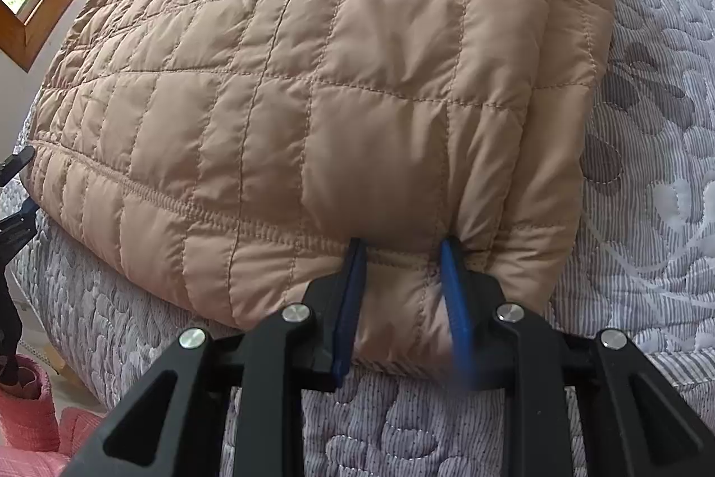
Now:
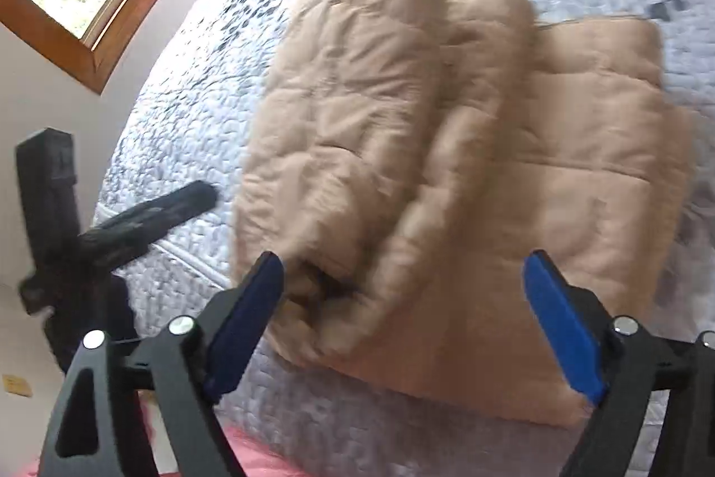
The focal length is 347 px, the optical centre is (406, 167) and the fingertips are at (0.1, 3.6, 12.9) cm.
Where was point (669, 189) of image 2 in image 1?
[577, 16]
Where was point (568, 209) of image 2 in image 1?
[419, 19]
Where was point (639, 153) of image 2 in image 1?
out of view
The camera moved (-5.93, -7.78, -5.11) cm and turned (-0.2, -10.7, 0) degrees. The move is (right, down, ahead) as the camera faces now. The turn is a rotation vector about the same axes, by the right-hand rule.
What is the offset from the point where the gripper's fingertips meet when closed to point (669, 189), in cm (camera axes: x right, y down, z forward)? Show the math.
Same point in image 1: (577, 16)
Lens distortion: too large to triangulate
Estimated depth ~ 16.0 cm
Right of the camera ~ 15.4 cm
Down from the camera ~ 1.3 cm
From the fingertips = (right, down, depth) - fingertips = (15.4, 1.3, 16.0) - (0.1, 3.6, 12.9) = (15.3, -2.3, 3.1) cm
If I closed now, would that point be between the fingertips? no
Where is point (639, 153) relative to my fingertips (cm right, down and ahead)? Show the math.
Same point in image 1: out of view, so can't triangulate
Estimated depth ~ 15.7 cm
Right of the camera ~ 12.6 cm
Down from the camera ~ -0.8 cm
From the fingertips = (right, down, depth) - fingertips = (12.6, -0.8, 15.7) - (0.1, 3.6, 12.9) = (12.5, -4.4, 2.8) cm
If I closed now, would that point be between the fingertips? no
